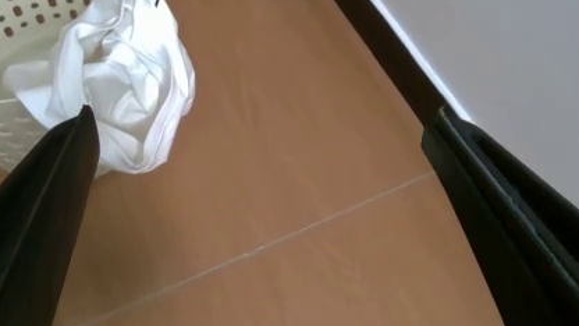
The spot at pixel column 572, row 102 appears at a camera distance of 68.0 centimeters.
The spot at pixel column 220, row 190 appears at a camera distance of 81.3 centimeters.
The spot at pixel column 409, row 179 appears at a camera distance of 89.5 centimeters.
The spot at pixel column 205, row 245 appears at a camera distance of 76.1 centimeters.
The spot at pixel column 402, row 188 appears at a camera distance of 88.3 centimeters.
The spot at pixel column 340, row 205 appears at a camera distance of 84.3 centimeters.
